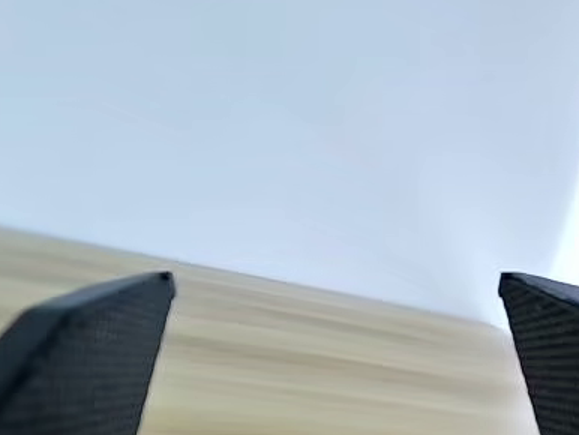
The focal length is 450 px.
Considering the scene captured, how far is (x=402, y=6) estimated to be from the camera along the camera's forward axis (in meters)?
0.53

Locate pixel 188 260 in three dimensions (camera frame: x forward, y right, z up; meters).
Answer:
(0.558, -0.124, -0.053)

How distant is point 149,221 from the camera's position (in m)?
0.54

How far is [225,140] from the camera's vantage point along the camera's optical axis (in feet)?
1.75

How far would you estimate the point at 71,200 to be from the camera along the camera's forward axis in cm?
52.7

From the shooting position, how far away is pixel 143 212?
21.23 inches

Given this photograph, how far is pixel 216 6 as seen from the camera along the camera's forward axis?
50.8 cm

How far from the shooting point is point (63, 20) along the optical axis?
1.638ft

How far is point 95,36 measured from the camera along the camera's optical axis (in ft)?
1.65

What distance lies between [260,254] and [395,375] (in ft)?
0.72

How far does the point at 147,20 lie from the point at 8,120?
7.33 inches

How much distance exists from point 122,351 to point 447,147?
1.854ft

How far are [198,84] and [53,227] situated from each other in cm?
23.3

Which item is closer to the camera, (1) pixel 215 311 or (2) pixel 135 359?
(2) pixel 135 359

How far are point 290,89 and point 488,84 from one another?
0.830 feet

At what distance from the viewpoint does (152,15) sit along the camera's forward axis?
506 mm

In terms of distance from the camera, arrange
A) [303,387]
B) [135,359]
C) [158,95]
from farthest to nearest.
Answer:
[158,95] → [303,387] → [135,359]

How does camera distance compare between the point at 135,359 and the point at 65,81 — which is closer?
the point at 135,359

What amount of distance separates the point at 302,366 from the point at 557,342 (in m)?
0.36

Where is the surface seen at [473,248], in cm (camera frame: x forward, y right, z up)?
(62.3, 25.3, -4.3)

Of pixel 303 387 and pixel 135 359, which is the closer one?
pixel 135 359

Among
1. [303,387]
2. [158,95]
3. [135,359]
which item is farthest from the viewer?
[158,95]

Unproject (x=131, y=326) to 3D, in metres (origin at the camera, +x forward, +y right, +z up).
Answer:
(0.082, -0.029, -0.020)
